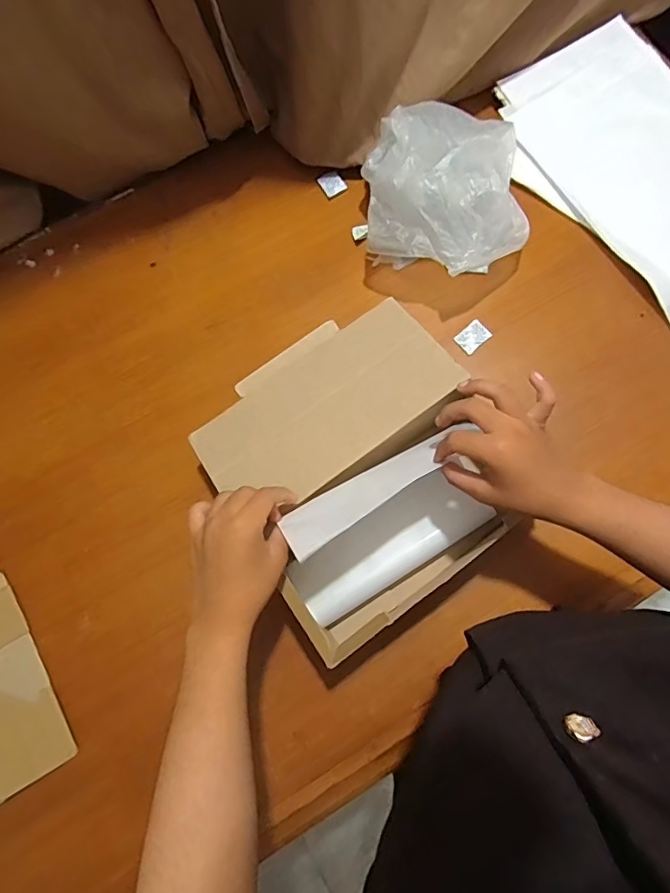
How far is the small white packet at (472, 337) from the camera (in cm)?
61.1
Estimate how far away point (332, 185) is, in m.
0.658
